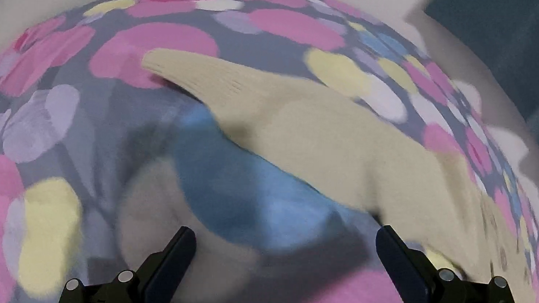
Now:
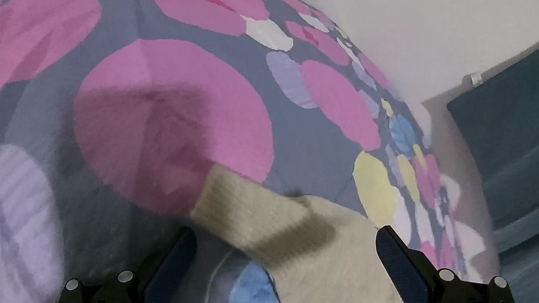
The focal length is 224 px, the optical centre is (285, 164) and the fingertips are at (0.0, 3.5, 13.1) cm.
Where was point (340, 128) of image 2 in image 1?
[288, 38]
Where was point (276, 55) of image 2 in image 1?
[226, 13]
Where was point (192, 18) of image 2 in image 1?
[154, 13]
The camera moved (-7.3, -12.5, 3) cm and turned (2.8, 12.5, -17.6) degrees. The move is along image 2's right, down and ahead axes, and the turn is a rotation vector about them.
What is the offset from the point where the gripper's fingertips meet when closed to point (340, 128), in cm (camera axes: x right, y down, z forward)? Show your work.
Same point in image 1: (288, 38)
Lens distortion: too large to triangulate
Depth ≈ 27.1 cm
Right of the camera ≈ 6.8 cm
Down from the camera ≈ -4.5 cm
Offset = (right, down, depth) - fingertips = (6.8, -4.5, 27.1) - (0.0, 3.5, 13.1) = (6.8, -8.0, 14.0) cm
Would closing now pinch that exact spot? no
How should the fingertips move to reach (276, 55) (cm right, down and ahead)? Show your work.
Same point in image 1: (226, 13)
Lens distortion: too large to triangulate
Depth ≈ 25.4 cm
Right of the camera ≈ -1.1 cm
Down from the camera ≈ -13.5 cm
Offset = (right, down, depth) - fingertips = (-1.1, -13.5, 25.4) - (0.0, 3.5, 13.1) = (-1.1, -17.0, 12.3) cm
Would closing now pinch that exact spot? no
